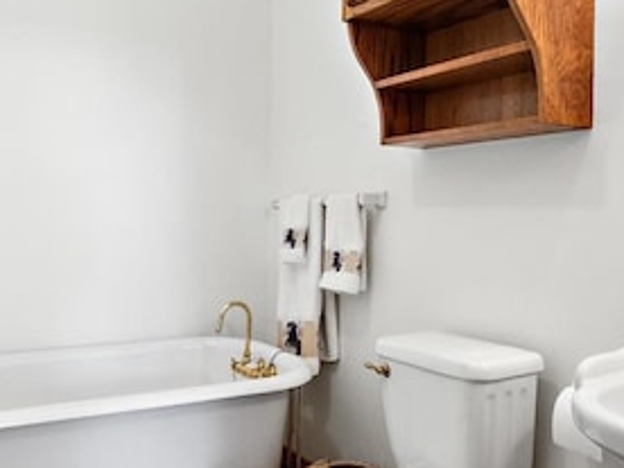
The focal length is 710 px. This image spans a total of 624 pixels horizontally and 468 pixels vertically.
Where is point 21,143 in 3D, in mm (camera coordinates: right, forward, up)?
(-1129, 2694, 351)

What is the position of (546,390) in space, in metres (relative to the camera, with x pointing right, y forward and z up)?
(0.61, 1.89, -0.41)

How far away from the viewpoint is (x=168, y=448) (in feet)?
7.21

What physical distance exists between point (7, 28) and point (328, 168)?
135cm

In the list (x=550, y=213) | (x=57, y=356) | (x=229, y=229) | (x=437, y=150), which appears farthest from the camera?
(x=229, y=229)

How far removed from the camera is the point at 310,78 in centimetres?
294

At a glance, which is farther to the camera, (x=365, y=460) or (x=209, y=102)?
(x=209, y=102)

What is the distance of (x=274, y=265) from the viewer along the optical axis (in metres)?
3.23

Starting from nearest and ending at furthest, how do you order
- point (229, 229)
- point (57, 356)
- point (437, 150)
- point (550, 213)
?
1. point (550, 213)
2. point (437, 150)
3. point (57, 356)
4. point (229, 229)

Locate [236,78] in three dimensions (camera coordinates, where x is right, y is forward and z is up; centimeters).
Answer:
(-34, 316, 70)

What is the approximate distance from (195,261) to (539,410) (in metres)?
1.64

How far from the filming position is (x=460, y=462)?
1.78 m

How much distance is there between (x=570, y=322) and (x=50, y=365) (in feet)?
6.11

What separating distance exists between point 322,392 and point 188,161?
113cm

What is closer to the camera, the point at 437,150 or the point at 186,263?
the point at 437,150

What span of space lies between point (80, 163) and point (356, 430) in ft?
4.94

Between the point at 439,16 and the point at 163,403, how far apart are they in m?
1.45

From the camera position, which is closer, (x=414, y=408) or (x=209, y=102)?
(x=414, y=408)

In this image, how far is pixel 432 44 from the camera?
91.7 inches

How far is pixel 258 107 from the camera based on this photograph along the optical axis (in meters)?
3.22

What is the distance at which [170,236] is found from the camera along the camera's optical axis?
9.88 ft

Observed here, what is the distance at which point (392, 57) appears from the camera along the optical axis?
2307 millimetres

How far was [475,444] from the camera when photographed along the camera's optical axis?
69.5 inches
